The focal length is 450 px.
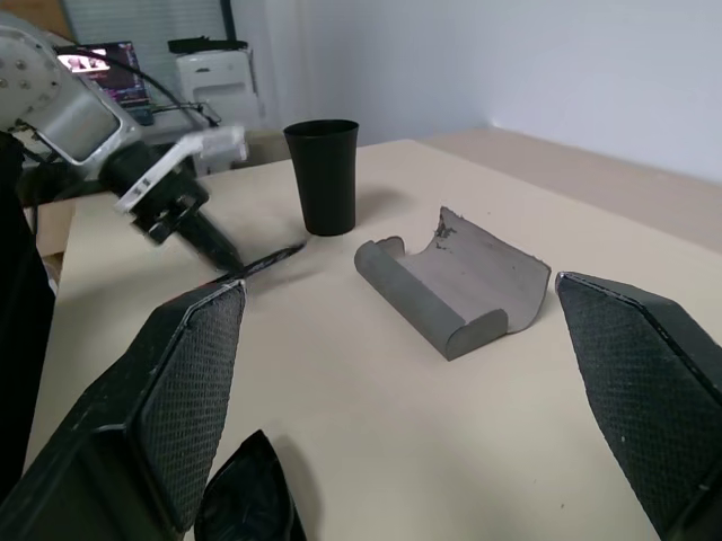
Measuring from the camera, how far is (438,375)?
298 mm

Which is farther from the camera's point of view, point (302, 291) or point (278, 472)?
point (302, 291)

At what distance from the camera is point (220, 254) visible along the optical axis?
37.8cm

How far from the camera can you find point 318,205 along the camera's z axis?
477 millimetres

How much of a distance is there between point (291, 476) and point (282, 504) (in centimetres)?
3.1

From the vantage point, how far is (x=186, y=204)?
1.167 ft

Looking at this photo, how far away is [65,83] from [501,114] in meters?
0.73

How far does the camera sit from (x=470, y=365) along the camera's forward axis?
0.30 meters

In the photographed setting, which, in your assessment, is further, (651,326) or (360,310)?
(360,310)

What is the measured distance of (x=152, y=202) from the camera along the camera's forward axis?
34.9 centimetres

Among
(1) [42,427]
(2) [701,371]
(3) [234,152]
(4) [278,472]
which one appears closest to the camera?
(2) [701,371]

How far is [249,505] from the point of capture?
21.5cm

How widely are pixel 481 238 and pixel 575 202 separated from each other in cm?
21.2

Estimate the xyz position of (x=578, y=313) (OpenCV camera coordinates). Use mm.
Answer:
(46, 9, 92)

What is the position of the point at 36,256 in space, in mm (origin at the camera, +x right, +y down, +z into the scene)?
(-321, -14, 440)

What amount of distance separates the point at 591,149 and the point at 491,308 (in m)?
0.49

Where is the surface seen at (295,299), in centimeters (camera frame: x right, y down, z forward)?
(-5.4, 2.5, 39.3)

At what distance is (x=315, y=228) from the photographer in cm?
49.7

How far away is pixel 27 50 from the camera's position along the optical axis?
0.980ft

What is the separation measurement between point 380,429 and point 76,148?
30.7 cm

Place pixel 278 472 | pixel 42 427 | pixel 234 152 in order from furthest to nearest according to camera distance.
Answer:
1. pixel 234 152
2. pixel 42 427
3. pixel 278 472

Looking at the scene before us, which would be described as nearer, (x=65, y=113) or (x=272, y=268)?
(x=65, y=113)

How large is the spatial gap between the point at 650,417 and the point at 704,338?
0.01 metres
